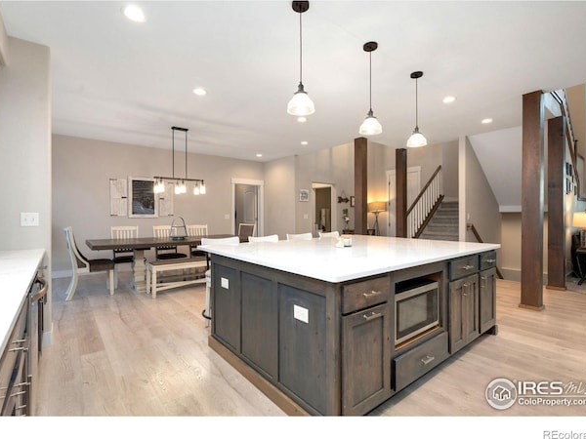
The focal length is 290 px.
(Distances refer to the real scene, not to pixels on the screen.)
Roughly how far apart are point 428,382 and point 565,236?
463 centimetres

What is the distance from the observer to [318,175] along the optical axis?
324 inches

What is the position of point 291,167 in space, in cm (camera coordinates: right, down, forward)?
(-4, -134, 754)

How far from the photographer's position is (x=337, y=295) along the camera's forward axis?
5.05ft

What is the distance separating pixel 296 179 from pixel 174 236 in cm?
338

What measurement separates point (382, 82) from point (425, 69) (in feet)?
1.48

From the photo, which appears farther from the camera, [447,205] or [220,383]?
[447,205]

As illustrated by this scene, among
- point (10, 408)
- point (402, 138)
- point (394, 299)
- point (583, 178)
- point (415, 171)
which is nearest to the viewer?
point (10, 408)

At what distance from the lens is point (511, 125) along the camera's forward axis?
491cm

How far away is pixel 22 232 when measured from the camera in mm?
2503

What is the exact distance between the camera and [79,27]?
7.74 feet

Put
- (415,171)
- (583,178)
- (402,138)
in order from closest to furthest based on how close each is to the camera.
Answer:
1. (402,138)
2. (583,178)
3. (415,171)

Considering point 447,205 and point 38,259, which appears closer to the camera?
point 38,259

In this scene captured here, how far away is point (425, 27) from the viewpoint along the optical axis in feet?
7.69

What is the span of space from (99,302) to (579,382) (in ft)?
16.5

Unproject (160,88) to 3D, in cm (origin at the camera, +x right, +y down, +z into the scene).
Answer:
(-157, -155, 347)

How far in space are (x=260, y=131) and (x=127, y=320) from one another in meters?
3.57

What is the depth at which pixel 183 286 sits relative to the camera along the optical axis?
16.1 feet

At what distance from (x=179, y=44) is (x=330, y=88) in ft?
5.49

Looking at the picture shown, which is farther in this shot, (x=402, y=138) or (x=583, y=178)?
(x=583, y=178)

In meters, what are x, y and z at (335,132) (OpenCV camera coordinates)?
(0.76, -1.57, 5.28)

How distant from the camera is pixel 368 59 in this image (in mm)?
2793

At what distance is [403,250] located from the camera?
8.21 ft
